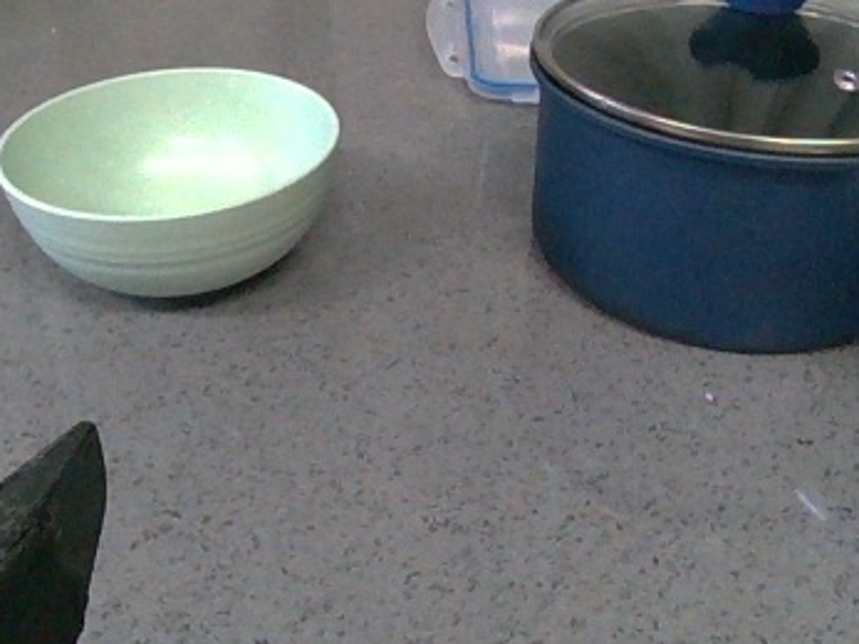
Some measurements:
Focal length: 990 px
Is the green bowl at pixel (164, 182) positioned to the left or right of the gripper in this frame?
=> left
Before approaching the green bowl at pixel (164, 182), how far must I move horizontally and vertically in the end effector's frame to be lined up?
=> 0.120 metres to the left, 0.135 metres down
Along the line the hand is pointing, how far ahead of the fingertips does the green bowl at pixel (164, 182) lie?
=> approx. 0.321 metres
